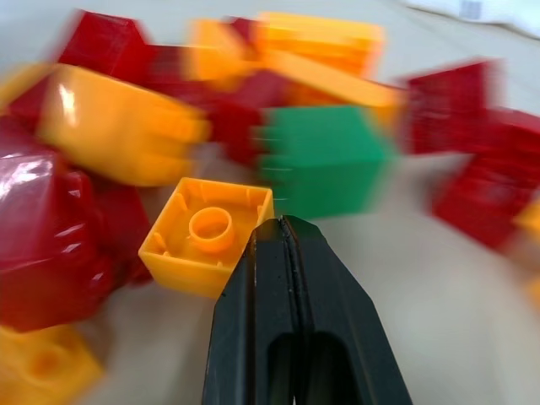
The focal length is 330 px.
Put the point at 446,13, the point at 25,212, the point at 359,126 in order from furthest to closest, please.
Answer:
the point at 446,13, the point at 359,126, the point at 25,212

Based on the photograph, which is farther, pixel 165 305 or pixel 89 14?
pixel 89 14

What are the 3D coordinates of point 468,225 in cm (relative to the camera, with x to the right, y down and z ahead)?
(7.7, 0.9, 12.5)

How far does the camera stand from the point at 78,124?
0.332ft

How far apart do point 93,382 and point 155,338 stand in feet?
0.060

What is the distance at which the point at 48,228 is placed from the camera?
8.2cm

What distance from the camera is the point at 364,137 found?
0.115 metres

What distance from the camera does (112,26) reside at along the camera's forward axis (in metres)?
0.138

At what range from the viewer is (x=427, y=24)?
251 mm

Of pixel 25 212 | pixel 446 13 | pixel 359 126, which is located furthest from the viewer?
pixel 446 13

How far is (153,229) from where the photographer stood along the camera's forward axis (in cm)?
9.9

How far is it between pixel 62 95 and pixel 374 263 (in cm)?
11.5

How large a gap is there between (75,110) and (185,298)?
2.64 inches

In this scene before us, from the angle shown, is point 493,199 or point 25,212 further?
point 493,199

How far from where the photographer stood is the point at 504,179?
0.125 meters

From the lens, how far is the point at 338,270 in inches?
2.69

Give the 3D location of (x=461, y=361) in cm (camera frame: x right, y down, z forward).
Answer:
(5.6, 4.6, 9.5)

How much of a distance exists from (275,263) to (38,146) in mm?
79

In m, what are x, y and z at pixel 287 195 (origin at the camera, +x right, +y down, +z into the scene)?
(0.008, -0.002, 0.117)

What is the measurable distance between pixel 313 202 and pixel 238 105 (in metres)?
0.047

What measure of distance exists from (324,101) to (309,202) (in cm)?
4.8

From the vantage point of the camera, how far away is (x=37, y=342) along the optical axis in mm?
86

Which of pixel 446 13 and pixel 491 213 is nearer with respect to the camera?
pixel 491 213
